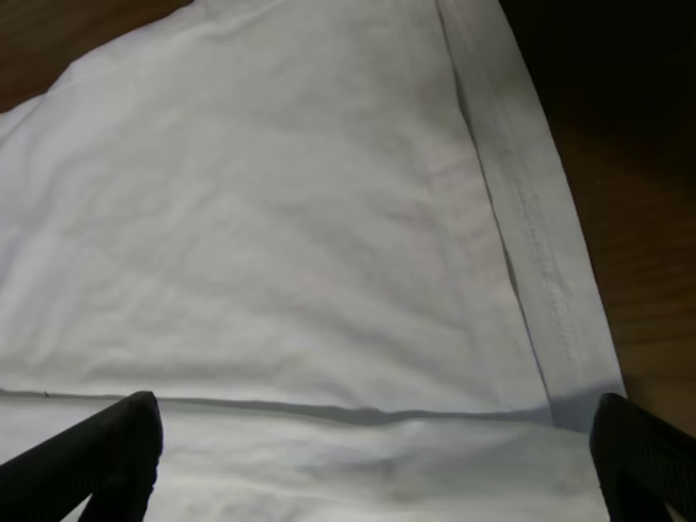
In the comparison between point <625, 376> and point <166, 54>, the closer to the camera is point <625, 376>.
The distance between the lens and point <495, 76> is 17.8 centimeters.
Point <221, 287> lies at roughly 24.7 centimeters from the camera.
